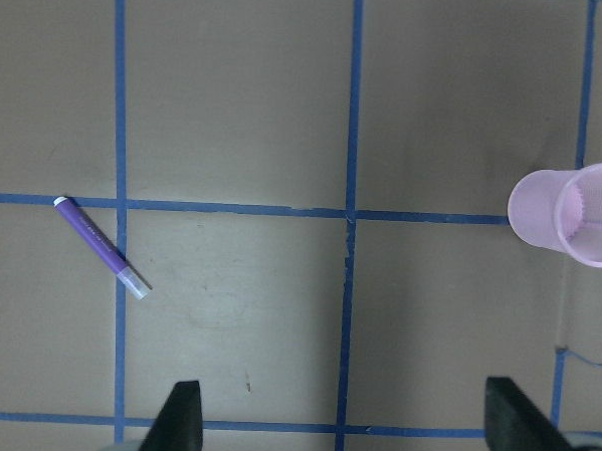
(1) distance from camera to the point at (376, 304) (centimeters)? Reply in plain English.
Solution: Roughly 50.5 cm from the viewpoint.
(2) What is the depth value of the point at (214, 91) (centimeters)? Reply in plain English.
Solution: I'd say 48.0 cm.
(3) Along the viewing direction, how far away is the point at (60, 374) (centimeters)? Reply in plain English.
Solution: Roughly 50.5 cm from the viewpoint.
(4) Give me the range from the camera to the point at (568, 44). (in centimeters) Reply in plain English.
Solution: The camera is 48.3 cm from the point at (568, 44).
(5) Camera-to-point at (305, 42) range (centimeters)? Reply in plain English.
Solution: Roughly 47.7 cm from the viewpoint.
